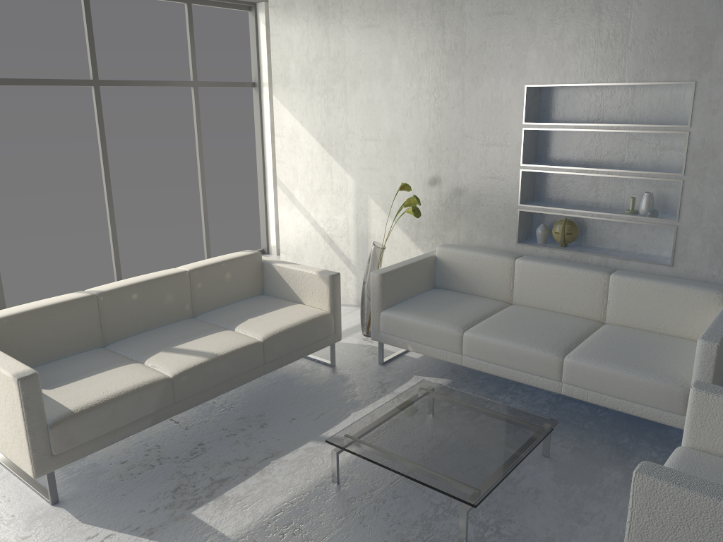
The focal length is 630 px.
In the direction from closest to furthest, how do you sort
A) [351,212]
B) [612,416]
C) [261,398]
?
[612,416]
[261,398]
[351,212]

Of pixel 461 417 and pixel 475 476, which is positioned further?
pixel 461 417

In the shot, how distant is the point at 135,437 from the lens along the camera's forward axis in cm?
310

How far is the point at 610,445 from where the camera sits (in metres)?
2.98

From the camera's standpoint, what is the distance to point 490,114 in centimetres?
396

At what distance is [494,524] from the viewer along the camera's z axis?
8.00ft

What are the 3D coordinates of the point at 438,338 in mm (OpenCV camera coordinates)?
(434, 382, 3545)

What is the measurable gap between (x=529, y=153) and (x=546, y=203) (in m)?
0.34

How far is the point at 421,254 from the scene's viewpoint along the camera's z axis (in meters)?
4.53

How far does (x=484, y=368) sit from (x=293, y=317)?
44.1 inches

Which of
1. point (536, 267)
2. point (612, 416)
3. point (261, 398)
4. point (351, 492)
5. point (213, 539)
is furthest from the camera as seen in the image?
point (536, 267)

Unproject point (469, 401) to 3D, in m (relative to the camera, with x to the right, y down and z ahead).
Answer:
(0.52, 0.63, 3.02)

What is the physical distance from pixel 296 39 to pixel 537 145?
2.07 meters

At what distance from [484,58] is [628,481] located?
8.42ft

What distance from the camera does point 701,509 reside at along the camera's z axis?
166 cm

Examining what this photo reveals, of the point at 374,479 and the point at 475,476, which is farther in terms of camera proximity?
the point at 374,479

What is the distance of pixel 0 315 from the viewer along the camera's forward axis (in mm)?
2895

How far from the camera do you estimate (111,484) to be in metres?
2.72

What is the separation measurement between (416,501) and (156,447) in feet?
4.22

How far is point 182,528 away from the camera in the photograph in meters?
2.43

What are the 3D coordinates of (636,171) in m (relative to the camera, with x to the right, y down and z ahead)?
(1.53, -0.55, 3.48)

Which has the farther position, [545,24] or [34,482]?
[545,24]

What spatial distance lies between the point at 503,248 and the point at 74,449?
2.75 m
